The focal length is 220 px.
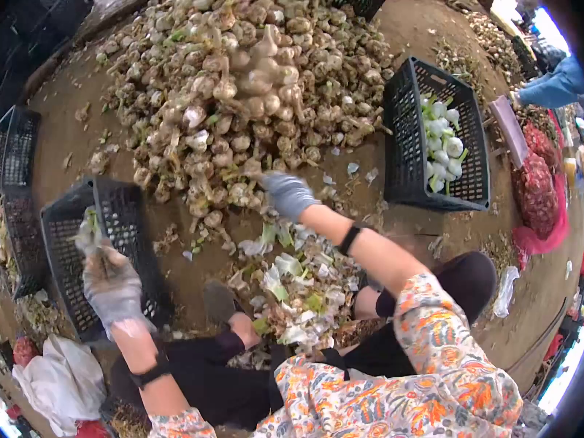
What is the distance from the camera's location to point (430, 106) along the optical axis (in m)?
0.612

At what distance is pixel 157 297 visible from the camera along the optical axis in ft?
1.988

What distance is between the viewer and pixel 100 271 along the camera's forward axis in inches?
9.78

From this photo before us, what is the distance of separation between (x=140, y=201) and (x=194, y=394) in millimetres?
748

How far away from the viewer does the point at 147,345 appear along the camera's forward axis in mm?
216

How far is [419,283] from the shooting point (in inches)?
10.81

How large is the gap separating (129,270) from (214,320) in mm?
420

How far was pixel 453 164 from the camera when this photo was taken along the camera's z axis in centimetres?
60.2

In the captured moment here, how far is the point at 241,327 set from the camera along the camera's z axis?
0.546 metres

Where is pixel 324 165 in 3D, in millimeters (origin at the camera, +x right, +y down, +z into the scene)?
(100, -165, 672)

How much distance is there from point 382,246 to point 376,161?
462 millimetres

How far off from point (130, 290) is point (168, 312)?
0.460 metres

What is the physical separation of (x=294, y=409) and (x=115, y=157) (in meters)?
0.878

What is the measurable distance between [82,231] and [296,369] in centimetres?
70.0

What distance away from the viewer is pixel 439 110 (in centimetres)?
59.4

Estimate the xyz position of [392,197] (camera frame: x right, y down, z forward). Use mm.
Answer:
(319, -66, 657)

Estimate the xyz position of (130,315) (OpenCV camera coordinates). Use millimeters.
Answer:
(-204, 125, 213)

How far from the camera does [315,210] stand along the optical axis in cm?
39.1
